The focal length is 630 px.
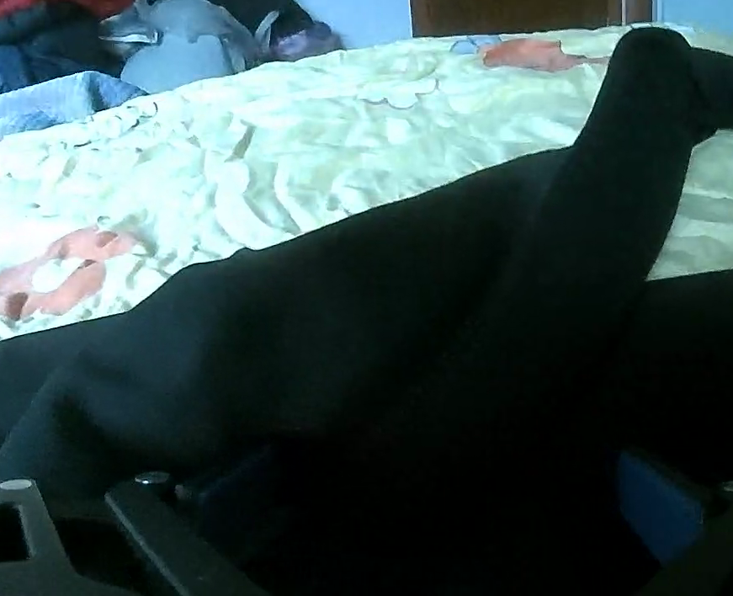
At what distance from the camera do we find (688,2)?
116.5cm

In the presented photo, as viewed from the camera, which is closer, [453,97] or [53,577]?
[53,577]

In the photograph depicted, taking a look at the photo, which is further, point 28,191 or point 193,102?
point 193,102

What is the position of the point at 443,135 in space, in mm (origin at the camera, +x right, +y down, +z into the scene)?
(45, -99, 374)

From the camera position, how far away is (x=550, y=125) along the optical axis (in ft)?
1.194

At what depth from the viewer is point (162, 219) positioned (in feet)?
1.099

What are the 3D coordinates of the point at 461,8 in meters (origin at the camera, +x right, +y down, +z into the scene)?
(0.362, -1.196, 2.413)

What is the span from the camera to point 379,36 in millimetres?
2465

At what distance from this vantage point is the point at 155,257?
11.71 inches

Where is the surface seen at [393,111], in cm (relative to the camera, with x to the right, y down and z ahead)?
(1.6, -12.8, 42.6)

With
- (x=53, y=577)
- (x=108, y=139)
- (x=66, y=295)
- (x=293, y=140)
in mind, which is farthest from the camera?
(x=108, y=139)

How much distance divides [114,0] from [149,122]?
159.7 cm

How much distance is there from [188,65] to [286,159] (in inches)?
64.32

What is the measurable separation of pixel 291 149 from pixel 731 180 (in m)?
0.259

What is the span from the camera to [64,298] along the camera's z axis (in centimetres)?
28.0

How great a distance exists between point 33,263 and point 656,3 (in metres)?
1.485

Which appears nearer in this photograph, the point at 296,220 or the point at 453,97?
the point at 296,220

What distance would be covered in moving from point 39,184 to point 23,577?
0.452 m

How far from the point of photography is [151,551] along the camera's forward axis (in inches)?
3.11

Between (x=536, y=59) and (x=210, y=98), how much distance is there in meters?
0.293

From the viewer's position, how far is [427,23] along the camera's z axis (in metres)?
2.431

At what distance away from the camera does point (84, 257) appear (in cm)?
31.4

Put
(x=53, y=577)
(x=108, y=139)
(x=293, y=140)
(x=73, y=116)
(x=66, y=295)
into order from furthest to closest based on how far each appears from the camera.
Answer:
(x=73, y=116)
(x=108, y=139)
(x=293, y=140)
(x=66, y=295)
(x=53, y=577)
